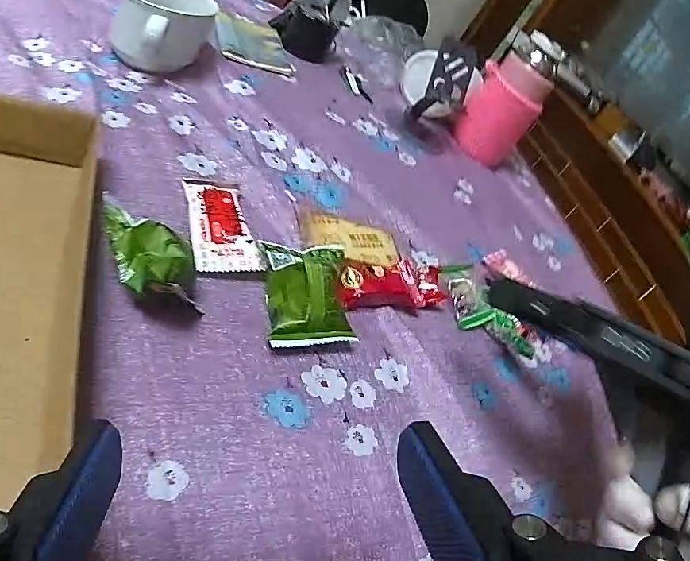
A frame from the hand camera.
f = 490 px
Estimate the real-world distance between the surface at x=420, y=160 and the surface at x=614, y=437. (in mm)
around 349 millimeters

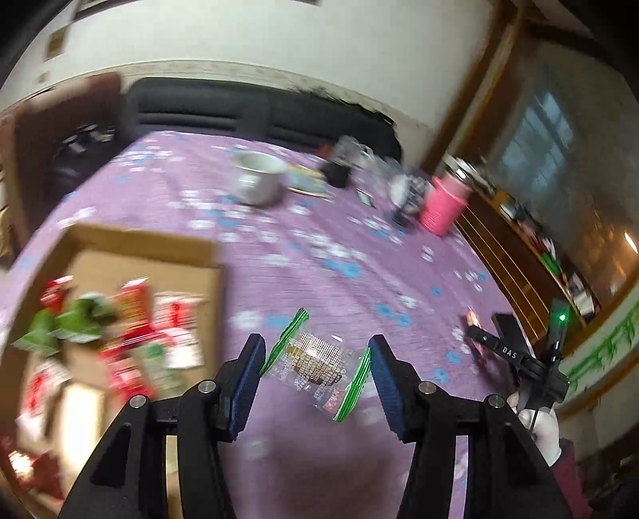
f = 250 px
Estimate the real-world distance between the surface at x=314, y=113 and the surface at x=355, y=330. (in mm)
around 1395 millimeters

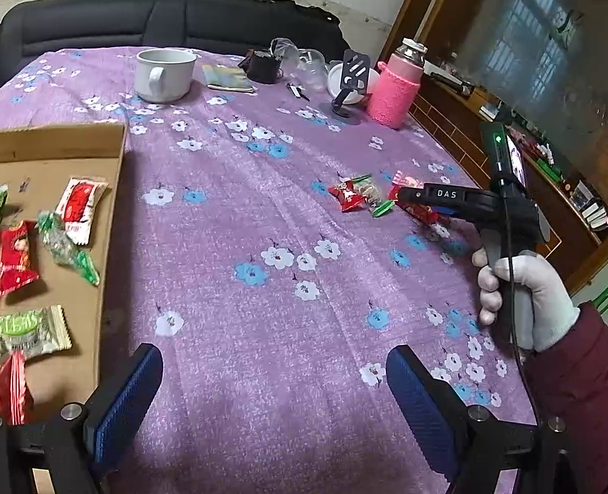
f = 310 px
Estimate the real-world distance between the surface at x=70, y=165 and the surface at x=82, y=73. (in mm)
around 304 millimeters

